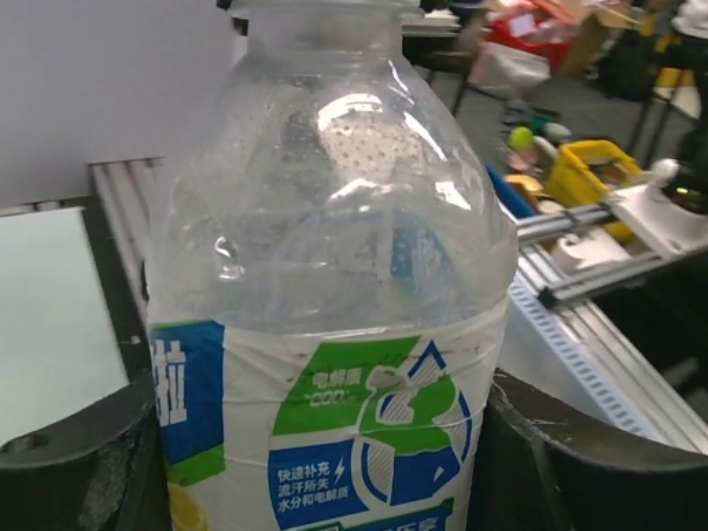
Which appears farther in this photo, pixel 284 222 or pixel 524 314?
pixel 524 314

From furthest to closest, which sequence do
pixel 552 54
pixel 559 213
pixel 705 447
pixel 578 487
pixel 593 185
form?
pixel 552 54 > pixel 593 185 > pixel 559 213 > pixel 705 447 > pixel 578 487

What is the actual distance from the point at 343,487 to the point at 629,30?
3.864 meters

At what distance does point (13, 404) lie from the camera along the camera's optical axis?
48.4 centimetres

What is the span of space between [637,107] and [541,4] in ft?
2.813

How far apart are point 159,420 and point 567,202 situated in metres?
2.426

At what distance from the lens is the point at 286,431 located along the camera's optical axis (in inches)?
3.18

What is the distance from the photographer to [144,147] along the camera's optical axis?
0.736 m

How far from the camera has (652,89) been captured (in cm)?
305.0

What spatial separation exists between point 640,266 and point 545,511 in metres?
0.865

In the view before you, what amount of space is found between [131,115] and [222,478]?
0.706 metres

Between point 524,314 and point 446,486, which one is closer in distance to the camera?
point 446,486

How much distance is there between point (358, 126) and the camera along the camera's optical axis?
0.085m

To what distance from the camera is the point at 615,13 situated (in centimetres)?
316.3

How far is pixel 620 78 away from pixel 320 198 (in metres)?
3.797

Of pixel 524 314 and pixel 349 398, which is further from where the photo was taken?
pixel 524 314

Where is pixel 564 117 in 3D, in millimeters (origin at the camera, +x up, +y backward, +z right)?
(793, -2918, 1128)

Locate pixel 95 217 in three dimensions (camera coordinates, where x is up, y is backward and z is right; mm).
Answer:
(61, -670, -328)

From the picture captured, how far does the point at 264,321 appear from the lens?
0.077 metres

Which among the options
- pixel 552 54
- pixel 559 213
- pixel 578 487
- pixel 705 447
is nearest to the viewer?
pixel 578 487

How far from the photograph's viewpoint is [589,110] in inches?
120.56

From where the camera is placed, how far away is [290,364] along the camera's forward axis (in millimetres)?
78

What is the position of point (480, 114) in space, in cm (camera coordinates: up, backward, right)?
(78.0, -281.3, 65.5)
